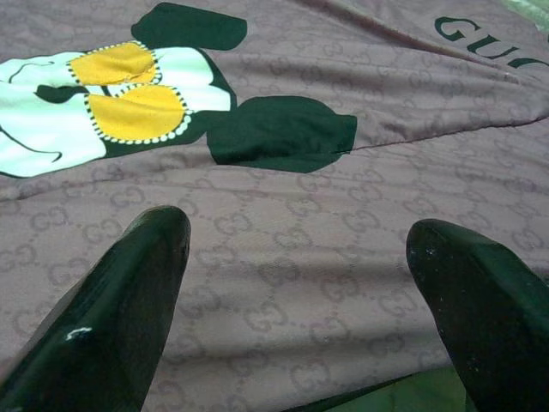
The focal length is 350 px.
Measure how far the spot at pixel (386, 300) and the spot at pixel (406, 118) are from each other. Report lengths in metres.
0.142 metres
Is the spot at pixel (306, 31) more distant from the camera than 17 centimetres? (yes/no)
yes
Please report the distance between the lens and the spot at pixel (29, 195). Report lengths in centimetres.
17.9 centimetres
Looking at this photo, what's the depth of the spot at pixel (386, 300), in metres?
0.175 metres
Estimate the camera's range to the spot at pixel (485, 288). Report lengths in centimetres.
6.7 centimetres
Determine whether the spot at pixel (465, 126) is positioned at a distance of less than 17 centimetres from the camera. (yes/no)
no
